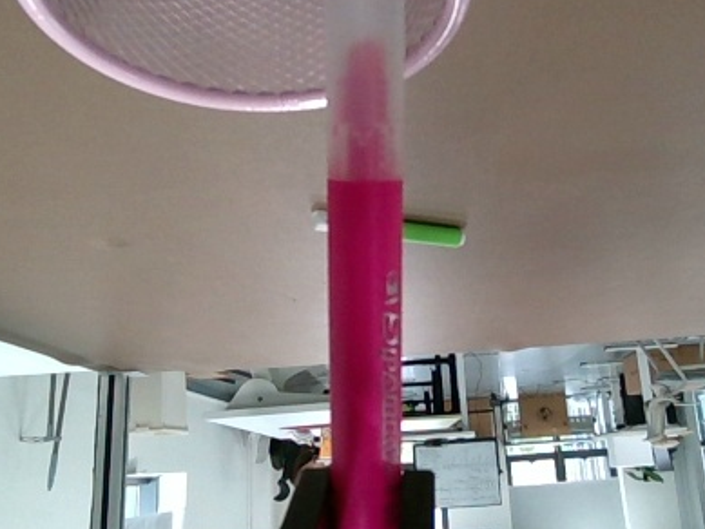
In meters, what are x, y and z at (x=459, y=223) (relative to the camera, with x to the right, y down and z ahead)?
(0.088, -0.033, 0.569)

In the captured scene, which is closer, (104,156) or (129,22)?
(129,22)

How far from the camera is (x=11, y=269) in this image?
0.652m

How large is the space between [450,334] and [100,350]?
0.518 meters

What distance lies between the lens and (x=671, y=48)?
32.6cm

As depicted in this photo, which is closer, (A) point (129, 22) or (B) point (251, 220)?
(A) point (129, 22)

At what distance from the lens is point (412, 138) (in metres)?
0.419

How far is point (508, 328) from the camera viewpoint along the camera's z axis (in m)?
1.033

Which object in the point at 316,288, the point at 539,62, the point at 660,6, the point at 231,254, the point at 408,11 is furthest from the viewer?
the point at 316,288

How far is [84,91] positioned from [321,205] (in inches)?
7.97

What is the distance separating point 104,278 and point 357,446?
60.0cm

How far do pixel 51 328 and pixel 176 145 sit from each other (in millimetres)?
568

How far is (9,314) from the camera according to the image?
32.09 inches

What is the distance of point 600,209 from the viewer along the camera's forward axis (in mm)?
544

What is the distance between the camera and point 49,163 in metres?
0.440

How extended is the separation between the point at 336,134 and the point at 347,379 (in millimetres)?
47

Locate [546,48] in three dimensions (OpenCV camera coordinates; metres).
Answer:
(0.093, -0.103, 0.326)

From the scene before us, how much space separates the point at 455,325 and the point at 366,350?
2.833ft

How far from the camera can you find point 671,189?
508mm

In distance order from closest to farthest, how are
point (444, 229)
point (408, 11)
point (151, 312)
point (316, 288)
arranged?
point (408, 11), point (444, 229), point (316, 288), point (151, 312)

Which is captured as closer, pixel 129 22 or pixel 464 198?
pixel 129 22

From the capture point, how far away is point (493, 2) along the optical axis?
295mm

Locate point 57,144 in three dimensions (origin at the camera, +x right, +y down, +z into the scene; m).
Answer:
(-0.168, -0.069, 0.415)
